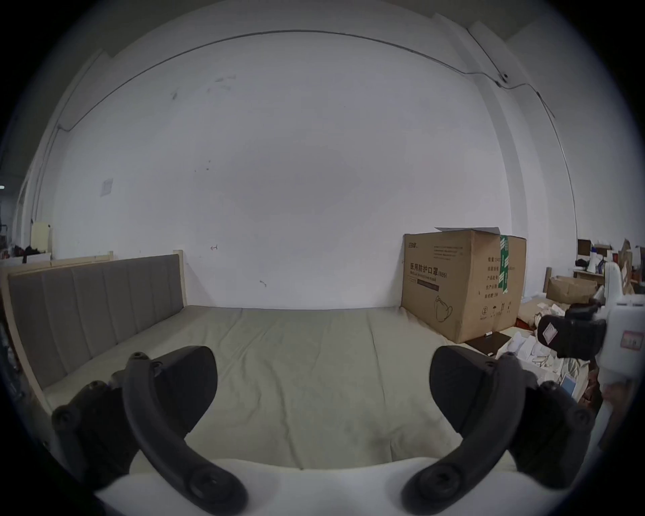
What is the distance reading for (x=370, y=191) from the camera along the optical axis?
1.183m

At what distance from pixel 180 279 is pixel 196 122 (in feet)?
3.940

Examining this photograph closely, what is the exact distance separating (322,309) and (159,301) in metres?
0.994

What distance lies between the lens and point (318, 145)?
112.9cm

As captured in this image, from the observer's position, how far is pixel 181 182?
105.2 centimetres

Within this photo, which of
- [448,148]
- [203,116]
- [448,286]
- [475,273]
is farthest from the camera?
[448,148]

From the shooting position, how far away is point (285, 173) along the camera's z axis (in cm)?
112.6

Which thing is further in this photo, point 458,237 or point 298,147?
point 298,147

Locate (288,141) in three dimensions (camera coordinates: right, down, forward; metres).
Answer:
(-0.227, -0.784, 1.109)

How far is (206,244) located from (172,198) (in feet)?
1.539

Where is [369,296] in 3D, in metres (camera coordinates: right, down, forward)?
(0.308, 0.248, 1.234)

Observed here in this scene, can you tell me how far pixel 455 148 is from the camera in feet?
3.969

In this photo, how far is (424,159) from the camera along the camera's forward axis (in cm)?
119.5

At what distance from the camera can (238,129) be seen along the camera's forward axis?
1.066 meters

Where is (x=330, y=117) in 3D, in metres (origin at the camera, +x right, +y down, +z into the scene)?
(0.056, -1.009, 1.116)

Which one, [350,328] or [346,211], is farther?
[346,211]

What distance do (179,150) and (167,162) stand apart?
13.4cm

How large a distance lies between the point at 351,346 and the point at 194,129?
69.79 inches

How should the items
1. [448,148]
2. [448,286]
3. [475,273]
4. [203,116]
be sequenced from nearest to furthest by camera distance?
1. [475,273]
2. [448,286]
3. [203,116]
4. [448,148]

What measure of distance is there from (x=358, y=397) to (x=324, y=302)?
791 millimetres

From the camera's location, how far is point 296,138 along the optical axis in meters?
1.112

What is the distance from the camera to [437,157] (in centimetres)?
120.2

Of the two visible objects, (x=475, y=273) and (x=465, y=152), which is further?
(x=465, y=152)
